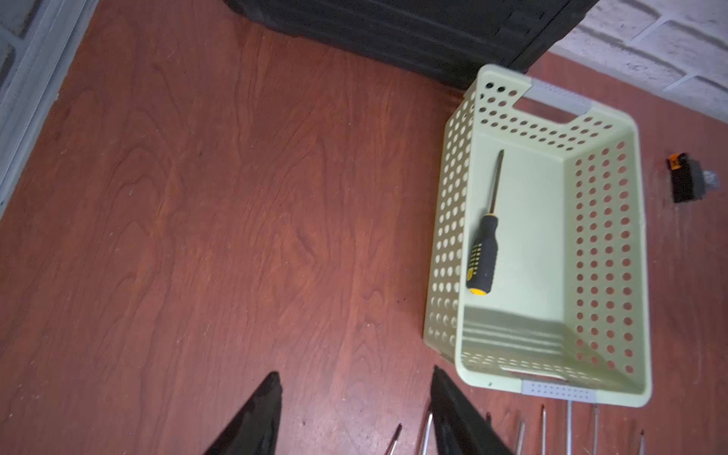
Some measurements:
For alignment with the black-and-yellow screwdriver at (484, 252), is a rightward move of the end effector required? Yes
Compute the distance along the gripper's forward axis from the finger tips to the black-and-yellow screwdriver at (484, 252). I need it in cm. Approx. 19.6 centimeters
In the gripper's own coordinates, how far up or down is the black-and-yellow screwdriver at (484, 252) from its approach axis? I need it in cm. Down 7.0 centimeters
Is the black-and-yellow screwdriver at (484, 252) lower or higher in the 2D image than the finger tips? Higher
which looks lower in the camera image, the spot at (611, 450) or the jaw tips The spot at (611, 450)
